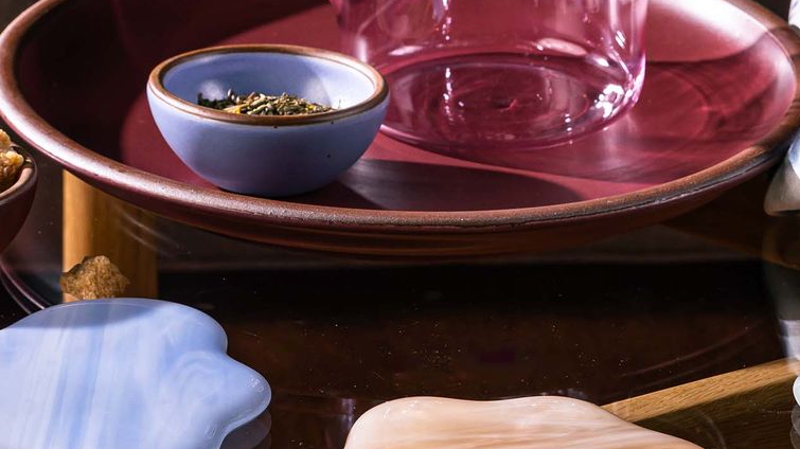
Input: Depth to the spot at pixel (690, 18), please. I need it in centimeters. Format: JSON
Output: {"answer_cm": 94.4}
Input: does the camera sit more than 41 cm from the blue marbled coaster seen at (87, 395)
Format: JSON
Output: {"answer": true}
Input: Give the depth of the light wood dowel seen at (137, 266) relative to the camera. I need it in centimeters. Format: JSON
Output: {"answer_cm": 79.3}
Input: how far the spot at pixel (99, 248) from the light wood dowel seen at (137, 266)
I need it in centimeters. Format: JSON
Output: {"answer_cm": 1.9}
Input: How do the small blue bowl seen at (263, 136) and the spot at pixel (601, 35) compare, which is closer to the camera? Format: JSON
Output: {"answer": "small blue bowl seen at (263, 136)"}
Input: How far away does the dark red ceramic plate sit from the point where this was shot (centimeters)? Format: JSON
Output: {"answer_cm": 81.2}
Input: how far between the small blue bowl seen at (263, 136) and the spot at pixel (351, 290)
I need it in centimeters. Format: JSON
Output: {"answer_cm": 6.2}
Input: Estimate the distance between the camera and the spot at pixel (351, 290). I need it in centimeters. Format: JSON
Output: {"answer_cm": 78.8}
